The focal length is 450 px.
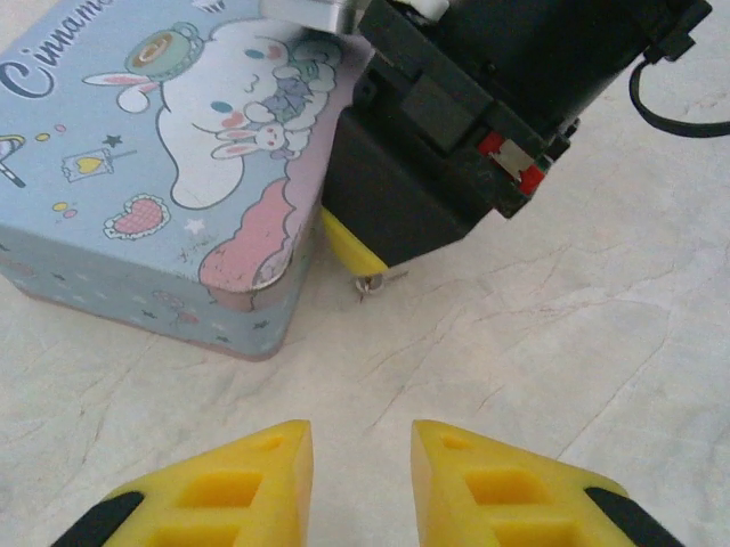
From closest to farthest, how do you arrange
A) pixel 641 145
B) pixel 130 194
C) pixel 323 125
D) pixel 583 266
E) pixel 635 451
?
1. pixel 130 194
2. pixel 323 125
3. pixel 635 451
4. pixel 583 266
5. pixel 641 145

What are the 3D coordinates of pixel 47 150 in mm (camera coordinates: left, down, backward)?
(104, -41, -148)

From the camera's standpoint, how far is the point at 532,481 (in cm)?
6.9

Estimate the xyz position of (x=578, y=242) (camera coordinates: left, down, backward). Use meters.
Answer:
(-0.128, -0.019, -0.258)

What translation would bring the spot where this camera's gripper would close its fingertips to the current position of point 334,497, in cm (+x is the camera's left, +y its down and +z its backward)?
(1.0, 5.3, -8.3)

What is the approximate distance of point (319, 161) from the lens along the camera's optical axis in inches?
6.36

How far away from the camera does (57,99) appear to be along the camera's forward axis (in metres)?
0.159

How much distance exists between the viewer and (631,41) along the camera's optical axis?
0.114m

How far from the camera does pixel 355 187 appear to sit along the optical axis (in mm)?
159

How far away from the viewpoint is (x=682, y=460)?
0.203 m

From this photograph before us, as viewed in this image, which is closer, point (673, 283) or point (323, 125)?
point (323, 125)

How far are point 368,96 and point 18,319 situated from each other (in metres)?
0.175

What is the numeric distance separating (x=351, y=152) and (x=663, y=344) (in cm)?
19.7

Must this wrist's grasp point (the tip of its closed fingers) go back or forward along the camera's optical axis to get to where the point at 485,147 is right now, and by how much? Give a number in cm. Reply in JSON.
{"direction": "forward", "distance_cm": 2.7}

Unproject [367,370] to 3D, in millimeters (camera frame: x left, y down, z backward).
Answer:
(-4, 43, -203)

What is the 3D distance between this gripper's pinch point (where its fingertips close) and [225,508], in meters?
0.038

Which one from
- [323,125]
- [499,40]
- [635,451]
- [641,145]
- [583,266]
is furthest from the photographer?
[641,145]

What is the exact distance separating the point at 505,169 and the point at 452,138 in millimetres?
17

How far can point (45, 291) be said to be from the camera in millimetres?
181

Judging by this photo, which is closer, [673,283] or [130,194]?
[130,194]

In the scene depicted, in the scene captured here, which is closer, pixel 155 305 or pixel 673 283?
pixel 155 305

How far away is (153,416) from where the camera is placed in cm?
18.1

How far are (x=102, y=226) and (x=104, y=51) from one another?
0.083 meters

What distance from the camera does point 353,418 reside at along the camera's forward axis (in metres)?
0.192

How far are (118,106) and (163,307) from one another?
2.95 inches

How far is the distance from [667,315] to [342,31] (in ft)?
0.729

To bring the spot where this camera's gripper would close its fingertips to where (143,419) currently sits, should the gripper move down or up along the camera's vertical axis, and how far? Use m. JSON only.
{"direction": "down", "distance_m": 0.023}
